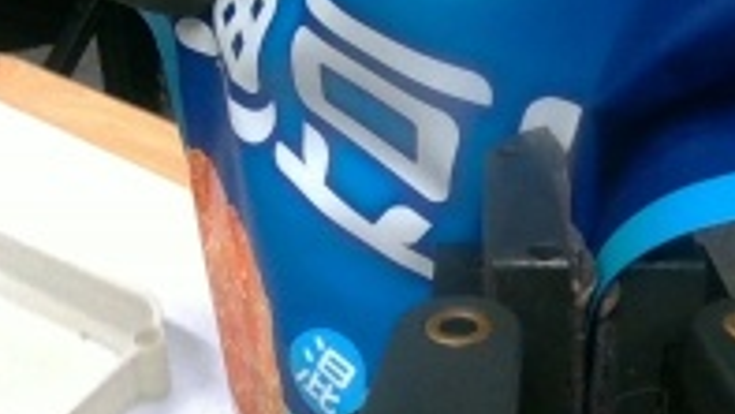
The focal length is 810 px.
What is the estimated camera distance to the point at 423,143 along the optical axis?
0.116 m

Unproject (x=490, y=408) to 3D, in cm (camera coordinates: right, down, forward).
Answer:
(0.9, 1.5, 6.1)

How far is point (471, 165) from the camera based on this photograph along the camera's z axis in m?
0.111

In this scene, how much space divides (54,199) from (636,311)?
0.536 meters

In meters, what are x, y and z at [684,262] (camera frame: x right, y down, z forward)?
(0.033, 0.006, 0.080)

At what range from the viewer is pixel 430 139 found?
0.377 feet

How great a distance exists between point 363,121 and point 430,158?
16 millimetres

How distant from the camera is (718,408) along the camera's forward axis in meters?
0.064

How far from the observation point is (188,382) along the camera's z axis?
1.454 feet

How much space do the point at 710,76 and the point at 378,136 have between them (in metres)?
0.056

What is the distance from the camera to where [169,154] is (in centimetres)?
63.4

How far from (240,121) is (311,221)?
0.081 feet

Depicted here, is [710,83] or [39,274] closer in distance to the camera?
[710,83]

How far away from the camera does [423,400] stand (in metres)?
0.063

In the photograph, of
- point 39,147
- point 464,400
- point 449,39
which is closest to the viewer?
point 464,400

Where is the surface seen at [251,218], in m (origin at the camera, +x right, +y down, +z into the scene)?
(-0.022, 0.002, 0.166)

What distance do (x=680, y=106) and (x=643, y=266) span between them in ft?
0.059

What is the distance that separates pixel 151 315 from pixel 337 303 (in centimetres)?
30.5

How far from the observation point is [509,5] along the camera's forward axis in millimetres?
118

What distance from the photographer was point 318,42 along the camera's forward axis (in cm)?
12.9

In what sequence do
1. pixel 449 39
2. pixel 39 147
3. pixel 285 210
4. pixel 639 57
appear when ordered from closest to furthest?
pixel 639 57, pixel 449 39, pixel 285 210, pixel 39 147

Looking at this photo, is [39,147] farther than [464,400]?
Yes
